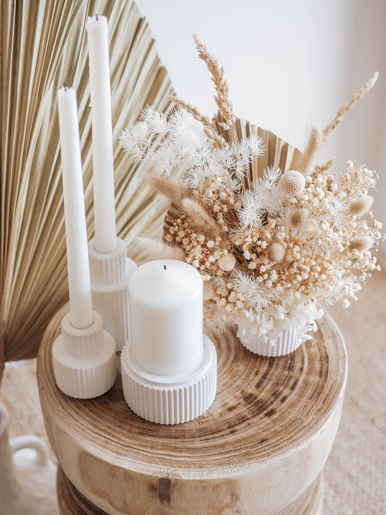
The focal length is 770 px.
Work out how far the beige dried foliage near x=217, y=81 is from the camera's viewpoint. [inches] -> That's 29.4 in.
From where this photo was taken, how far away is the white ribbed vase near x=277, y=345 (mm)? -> 843 mm, roughly.
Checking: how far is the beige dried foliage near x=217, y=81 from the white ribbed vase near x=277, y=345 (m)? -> My estimate is 0.291 m.
